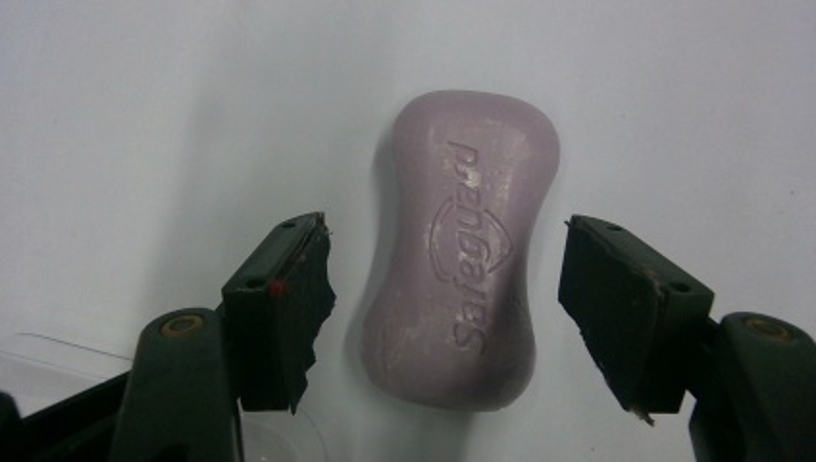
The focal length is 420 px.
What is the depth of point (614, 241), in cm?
8.5
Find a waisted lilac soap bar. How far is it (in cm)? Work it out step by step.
Position in the image: (449, 341)
Edge pixels: (441, 407), (478, 94)
Apparent span = sqrt((478 - 441)**2 + (407 - 94)**2) = 315 px
True span ~ 8.9 cm
Distance from the camera = focal length * true span / apparent span = 420 * 8.9 / 315 = 11.9 cm
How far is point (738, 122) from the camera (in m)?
0.142
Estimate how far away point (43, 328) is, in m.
0.145
